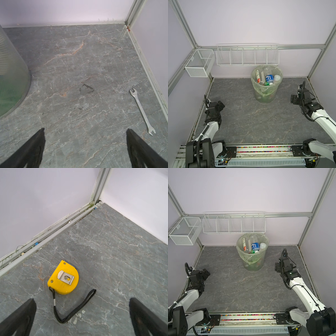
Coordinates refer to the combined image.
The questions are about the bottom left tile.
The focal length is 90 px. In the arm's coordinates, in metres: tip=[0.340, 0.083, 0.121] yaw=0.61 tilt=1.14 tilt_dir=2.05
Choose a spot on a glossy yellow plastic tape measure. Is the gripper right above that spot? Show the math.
Glossy yellow plastic tape measure: pixel (62, 279)
Going straight down, the gripper lands at: (64, 315)
Offset right in the image ≈ -0.013 m
Offset up in the image ≈ 0.055 m
Image right, in the arm's axes = (cos(yaw), sin(yaw)) = (cos(0.61), sin(0.61)) = (0.820, 0.573)
Image up, in the arm's axes = (-sin(yaw), cos(yaw)) = (-0.573, 0.820)
Move = offset right · image right + offset up · image up = -0.013 · (0.820, 0.573) + 0.055 · (-0.573, 0.820) = (-0.042, 0.038) m
Goal = tip + move = (0.340, 0.083) + (-0.042, 0.038) = (0.298, 0.121) m
Distance to move = √((-0.042)² + 0.038²) = 0.057 m
Lined up (within 0.02 m)? 0.057 ≥ 0.02, so no
